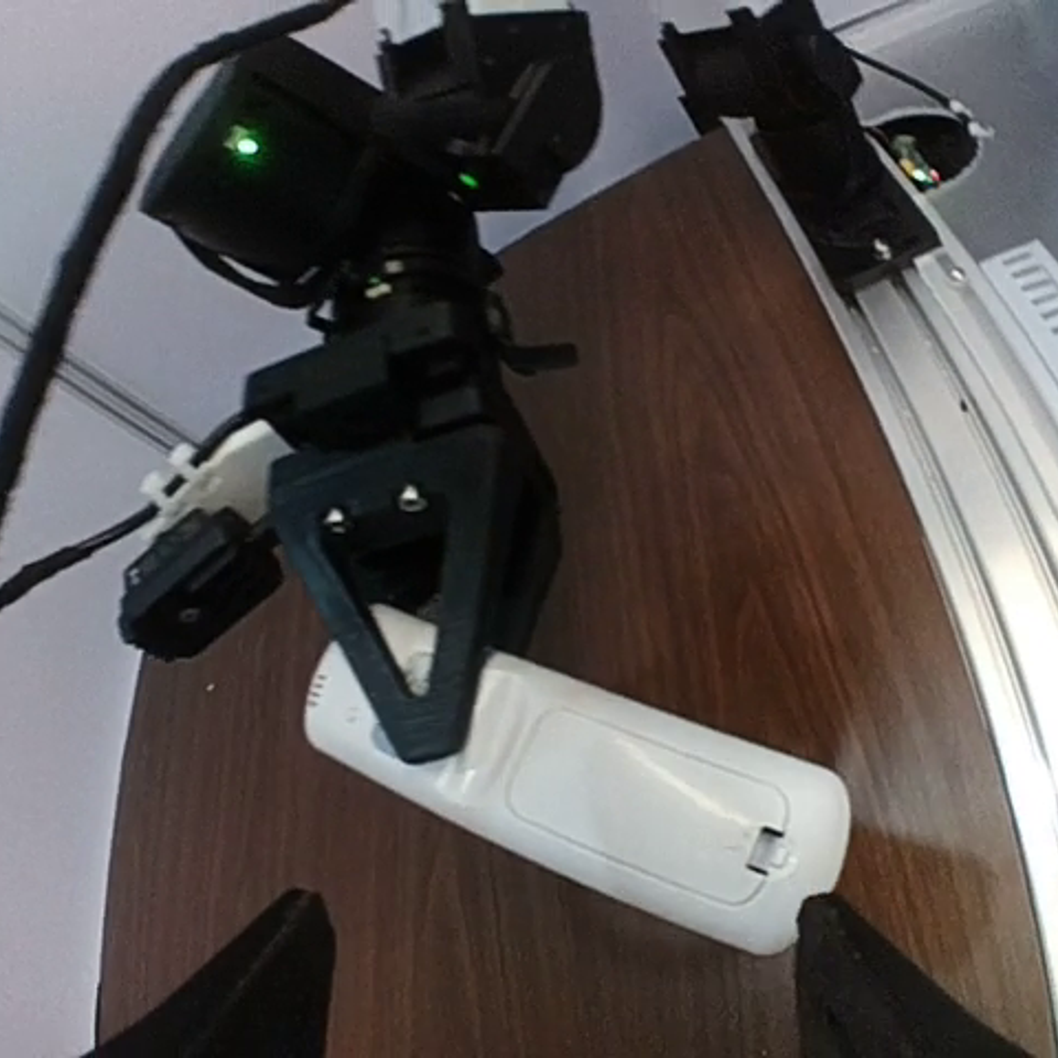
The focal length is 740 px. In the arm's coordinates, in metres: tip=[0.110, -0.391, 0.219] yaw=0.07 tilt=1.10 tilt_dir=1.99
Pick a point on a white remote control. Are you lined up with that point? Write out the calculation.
White remote control: at (704, 827)
Where the gripper would land if lowered straight down: (737, 943)
Offset right in the picture ≈ -0.002 m
Offset up in the picture ≈ 0.025 m
Picture right, in the arm's axes = (cos(yaw), sin(yaw)) = (cos(0.07), sin(0.07)) = (0.998, 0.070)
Picture up, in the arm's axes = (-sin(yaw), cos(yaw)) = (-0.070, 0.998)
Move = offset right × picture right + offset up × picture up = -0.002 × (0.998, 0.070) + 0.025 × (-0.070, 0.998) = (-0.004, 0.025) m
Goal = tip + move = (0.110, -0.391) + (-0.004, 0.025) = (0.106, -0.366) m
Length of the move = √((-0.004)² + 0.025²) = 0.025 m
Lined up (within 0.02 m)? 0.025 ≥ 0.02, so no
